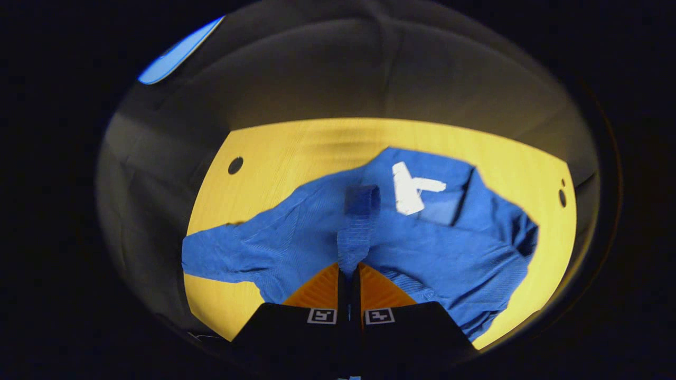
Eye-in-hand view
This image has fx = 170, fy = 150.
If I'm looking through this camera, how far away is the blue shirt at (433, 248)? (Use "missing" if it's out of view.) The blue shirt at (433, 248) lies at roughly 19.2 cm from the camera.
